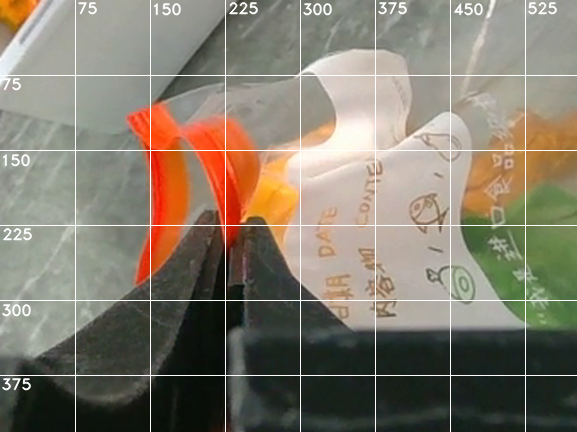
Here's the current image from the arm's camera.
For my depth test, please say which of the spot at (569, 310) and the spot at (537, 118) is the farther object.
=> The spot at (537, 118).
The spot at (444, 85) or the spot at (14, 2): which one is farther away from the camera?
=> The spot at (14, 2).
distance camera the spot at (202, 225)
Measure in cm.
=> ~14 centimeters.
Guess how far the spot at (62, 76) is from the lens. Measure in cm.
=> ~50 centimeters.
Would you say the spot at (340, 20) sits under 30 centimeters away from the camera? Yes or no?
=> No.
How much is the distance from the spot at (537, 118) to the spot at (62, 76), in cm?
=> ~31 centimeters.
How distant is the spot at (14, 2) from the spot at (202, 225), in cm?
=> ~51 centimeters.
